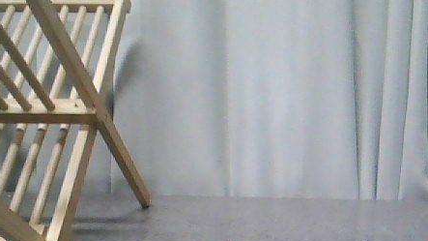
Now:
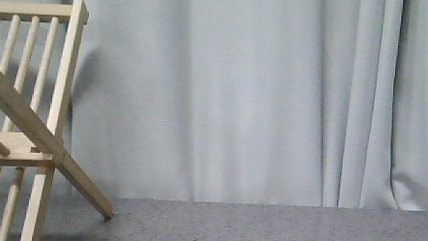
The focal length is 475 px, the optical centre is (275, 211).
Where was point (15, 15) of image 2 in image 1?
[64, 6]
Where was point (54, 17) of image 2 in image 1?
[99, 7]
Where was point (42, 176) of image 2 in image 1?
[85, 132]
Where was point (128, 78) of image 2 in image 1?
[167, 72]
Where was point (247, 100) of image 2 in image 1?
[282, 90]
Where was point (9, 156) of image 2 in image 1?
[54, 110]
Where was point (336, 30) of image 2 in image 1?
[368, 19]
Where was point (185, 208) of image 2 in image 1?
[220, 200]
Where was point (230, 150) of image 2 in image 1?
[265, 142]
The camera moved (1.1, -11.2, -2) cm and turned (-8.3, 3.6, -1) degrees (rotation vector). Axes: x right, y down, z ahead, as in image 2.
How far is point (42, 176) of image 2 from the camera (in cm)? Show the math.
Same point in image 1: (85, 132)
Lens distortion: small
Without the rotation = (85, 132) rotated by (8.3, -3.6, 1) degrees = (44, 52)
Shift in y = 52 - 176 = -124 px
Pixels from centre = 52 - 211 = -159 px
Depth = (focal length * move down - pixels from centre * move ahead) / shift = (475 * (-11.2) - (-159) * (-2)) / (-124) = (-5320 - 318) / (-124) = -5638 / (-124) = 45.5 cm
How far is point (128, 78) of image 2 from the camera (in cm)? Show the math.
Same point in image 1: (167, 72)
Lens distortion: small
Without the rotation = (167, 72) rotated by (8.3, -3.6, 1) degrees = (131, -12)
Shift in y = -12 - 78 = -90 px
Pixels from centre = -12 - 211 = -223 px
Depth = (focal length * move down - pixels from centre * move ahead) / shift = (475 * (-11.2) - (-223) * (-2)) / (-90) = (-5320 - 446) / (-90) = -5766 / (-90) = 64.1 cm
